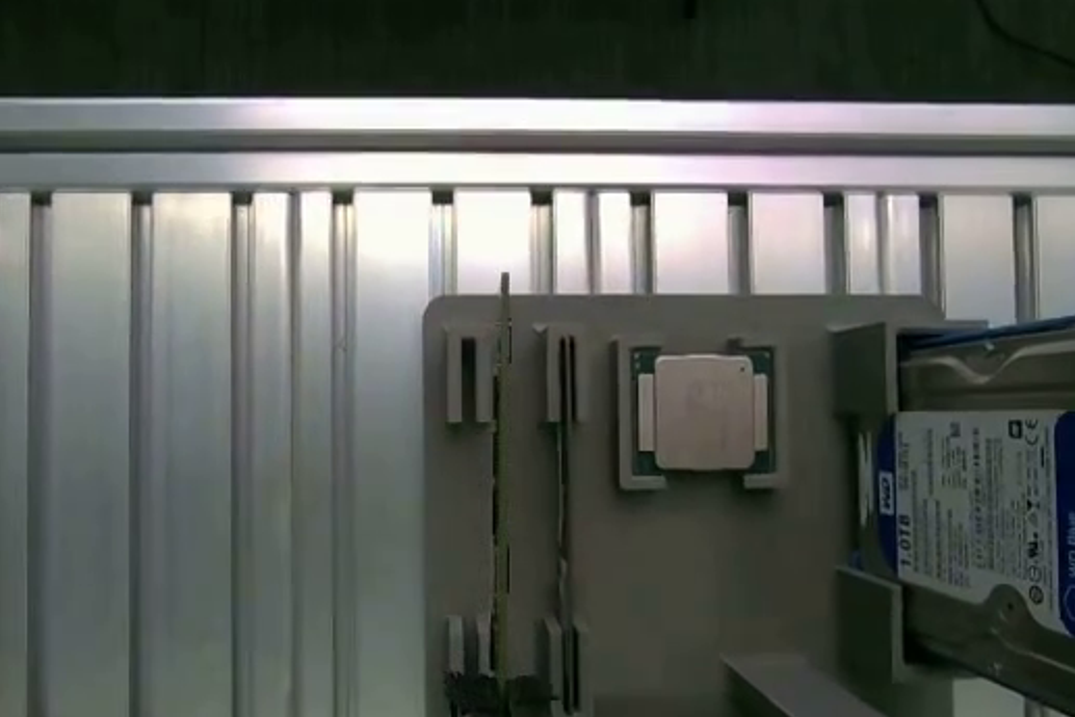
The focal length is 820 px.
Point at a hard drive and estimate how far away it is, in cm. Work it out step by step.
Location: (999, 458)
Edges: (997, 331), (997, 680)
Size in the image = 680 - 331 = 349 px
Actual size ≈ 10.3 cm
Depth = focal length × actual size / size in the image = 820 × 10.3 / 349 = 24.2 cm
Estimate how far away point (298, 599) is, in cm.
31.9
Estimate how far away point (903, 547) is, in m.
0.284
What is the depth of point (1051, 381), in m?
0.217
